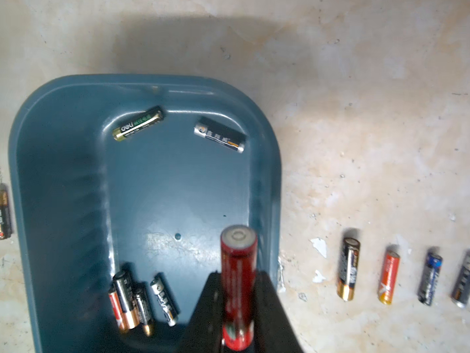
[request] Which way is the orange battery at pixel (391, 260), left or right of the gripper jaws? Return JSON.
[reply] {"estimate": "right"}
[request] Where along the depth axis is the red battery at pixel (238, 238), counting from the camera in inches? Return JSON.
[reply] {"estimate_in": 3}
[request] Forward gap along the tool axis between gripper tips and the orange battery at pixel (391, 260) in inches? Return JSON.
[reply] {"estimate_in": 3}
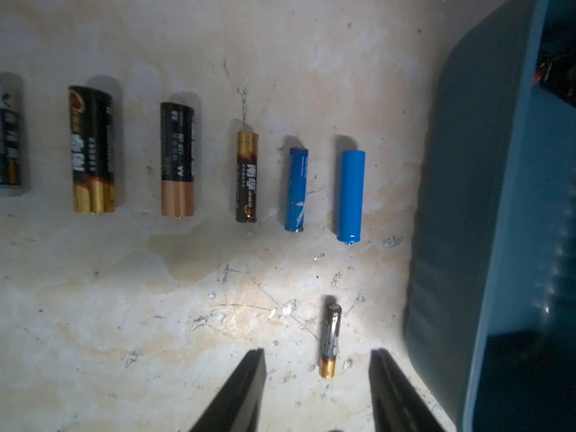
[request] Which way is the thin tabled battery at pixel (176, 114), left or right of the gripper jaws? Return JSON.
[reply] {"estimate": "left"}
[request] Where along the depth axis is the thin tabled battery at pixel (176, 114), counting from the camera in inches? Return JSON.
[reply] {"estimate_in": 4}
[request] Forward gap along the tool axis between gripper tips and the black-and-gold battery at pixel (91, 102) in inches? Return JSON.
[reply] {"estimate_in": 2}
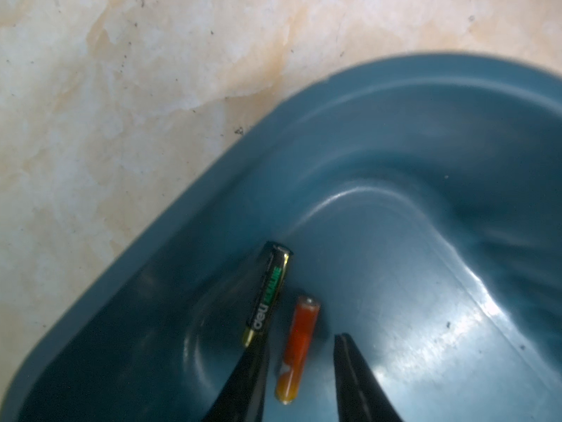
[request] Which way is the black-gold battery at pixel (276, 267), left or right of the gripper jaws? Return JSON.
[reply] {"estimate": "left"}
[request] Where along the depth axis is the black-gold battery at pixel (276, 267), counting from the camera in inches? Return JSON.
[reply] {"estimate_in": 4}
